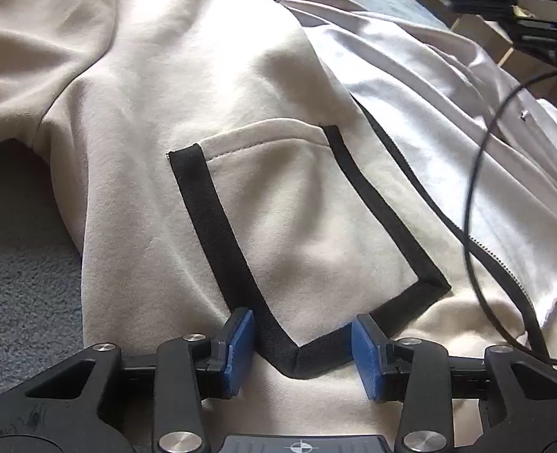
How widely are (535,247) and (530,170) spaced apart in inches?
3.69

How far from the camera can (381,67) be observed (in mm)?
382

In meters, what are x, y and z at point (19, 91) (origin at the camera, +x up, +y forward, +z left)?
(0.060, 0.153, 0.117)

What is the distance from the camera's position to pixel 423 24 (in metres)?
0.75

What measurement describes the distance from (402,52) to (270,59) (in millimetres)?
222

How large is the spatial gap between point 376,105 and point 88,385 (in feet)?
0.98

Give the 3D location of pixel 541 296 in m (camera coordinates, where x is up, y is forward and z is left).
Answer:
(-0.051, 0.253, -0.189)

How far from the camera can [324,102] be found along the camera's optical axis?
0.830 ft

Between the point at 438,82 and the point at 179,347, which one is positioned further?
the point at 438,82

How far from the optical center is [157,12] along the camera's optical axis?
26.7 cm

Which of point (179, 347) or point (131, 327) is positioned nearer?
point (179, 347)

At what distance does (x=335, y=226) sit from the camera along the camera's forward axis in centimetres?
20.0

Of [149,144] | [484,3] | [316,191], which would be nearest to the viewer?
[149,144]

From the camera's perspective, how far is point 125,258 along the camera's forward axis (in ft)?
0.44

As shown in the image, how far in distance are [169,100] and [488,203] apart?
24.8 centimetres

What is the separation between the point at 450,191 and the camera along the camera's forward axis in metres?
0.28

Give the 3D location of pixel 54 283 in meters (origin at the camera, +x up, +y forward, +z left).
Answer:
(-0.020, 0.131, 0.080)

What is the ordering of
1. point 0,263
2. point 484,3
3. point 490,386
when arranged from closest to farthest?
1. point 490,386
2. point 0,263
3. point 484,3

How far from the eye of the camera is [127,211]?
145mm

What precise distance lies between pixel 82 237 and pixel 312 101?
0.539 feet

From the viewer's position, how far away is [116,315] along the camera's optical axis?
12.4 centimetres

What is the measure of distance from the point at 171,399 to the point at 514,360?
79 millimetres

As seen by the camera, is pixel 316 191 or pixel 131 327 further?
pixel 316 191
